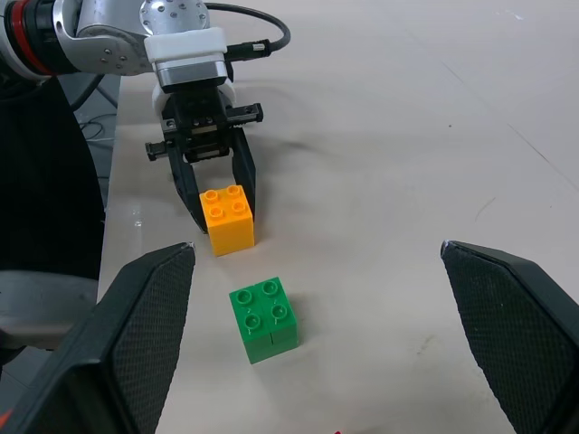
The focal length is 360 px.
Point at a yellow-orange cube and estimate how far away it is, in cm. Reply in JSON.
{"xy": [226, 207], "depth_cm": 23.7}
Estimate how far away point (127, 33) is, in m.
0.247
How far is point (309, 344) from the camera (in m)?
0.210
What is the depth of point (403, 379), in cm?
19.1
